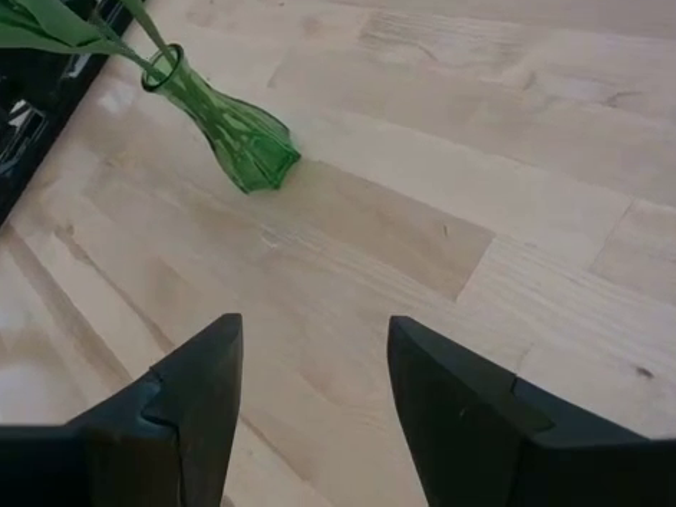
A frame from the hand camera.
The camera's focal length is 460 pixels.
### Quick one: left or right to back the gripper off from the green vase near column 246, row 134?
Right.

### From the leaf near column 58, row 19, in which camera directions and by how much does the green vase near column 246, row 134 lie? Left/right, up/down, forward/back please. Give it in m.
Right: 0.100m / down: 0.044m / forward: 0.082m.

